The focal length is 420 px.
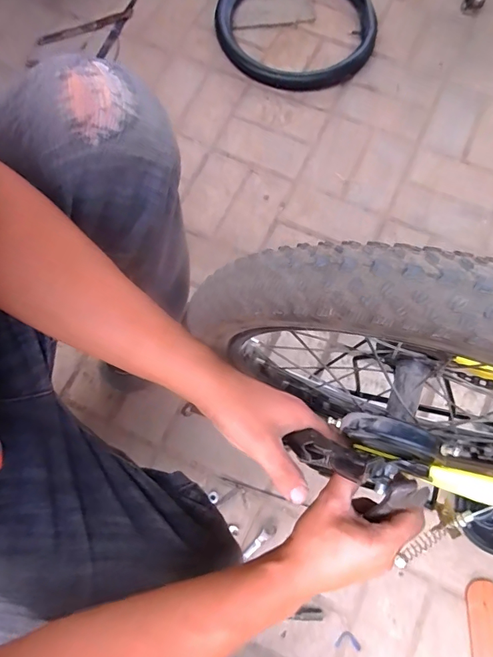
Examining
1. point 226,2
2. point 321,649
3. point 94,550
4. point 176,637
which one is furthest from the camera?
point 226,2

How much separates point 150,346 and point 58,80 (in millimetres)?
203

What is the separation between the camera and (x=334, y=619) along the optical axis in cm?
60.9

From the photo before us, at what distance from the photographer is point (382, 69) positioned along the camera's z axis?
97.6 centimetres

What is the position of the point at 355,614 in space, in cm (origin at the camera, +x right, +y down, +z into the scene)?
(17.0, 44.8, 61.2)

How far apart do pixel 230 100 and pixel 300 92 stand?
0.509 feet

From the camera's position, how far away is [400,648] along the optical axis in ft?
1.920

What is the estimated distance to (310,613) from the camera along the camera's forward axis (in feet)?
1.977

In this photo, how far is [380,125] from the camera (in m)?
0.940

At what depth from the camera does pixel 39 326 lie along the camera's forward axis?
33.3cm

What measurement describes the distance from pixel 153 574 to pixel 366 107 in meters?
0.979

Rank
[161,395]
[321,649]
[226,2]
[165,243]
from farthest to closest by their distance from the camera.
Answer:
[226,2], [161,395], [321,649], [165,243]

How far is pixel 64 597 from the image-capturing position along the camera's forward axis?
354 mm

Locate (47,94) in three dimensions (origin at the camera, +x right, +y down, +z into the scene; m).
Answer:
(-0.142, -0.165, 0.325)

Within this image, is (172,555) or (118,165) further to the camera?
(172,555)

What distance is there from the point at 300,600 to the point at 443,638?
1.474 feet

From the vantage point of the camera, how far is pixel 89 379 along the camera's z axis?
30.31 inches

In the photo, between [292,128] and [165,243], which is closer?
[165,243]

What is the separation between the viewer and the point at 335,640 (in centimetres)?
59.8

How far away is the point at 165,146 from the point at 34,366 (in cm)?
23.3

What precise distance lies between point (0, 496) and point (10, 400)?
0.264 ft

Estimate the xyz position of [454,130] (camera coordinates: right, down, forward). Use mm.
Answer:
(437, -405, 897)
